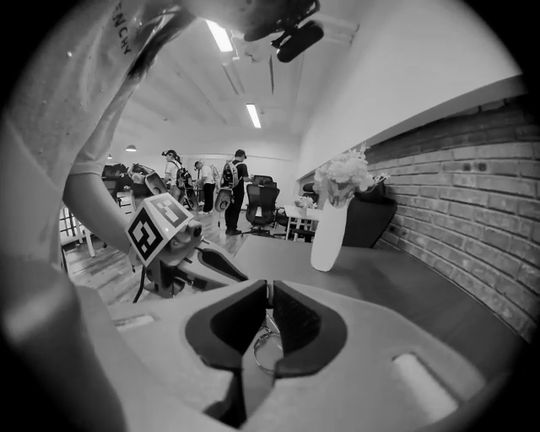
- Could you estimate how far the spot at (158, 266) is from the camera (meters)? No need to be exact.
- ~0.1 m.
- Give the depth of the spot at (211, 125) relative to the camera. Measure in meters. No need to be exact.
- ~3.9 m.
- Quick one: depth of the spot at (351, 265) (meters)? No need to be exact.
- ~0.4 m.
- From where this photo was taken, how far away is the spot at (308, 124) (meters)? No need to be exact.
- ~2.9 m.
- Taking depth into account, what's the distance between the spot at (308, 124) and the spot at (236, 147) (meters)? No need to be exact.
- ~2.6 m.
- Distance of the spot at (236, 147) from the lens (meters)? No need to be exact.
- ~4.2 m.
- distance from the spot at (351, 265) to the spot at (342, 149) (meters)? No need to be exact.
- ~1.2 m.
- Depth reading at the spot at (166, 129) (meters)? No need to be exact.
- ~3.3 m.
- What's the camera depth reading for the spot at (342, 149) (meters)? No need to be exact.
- ~1.1 m.
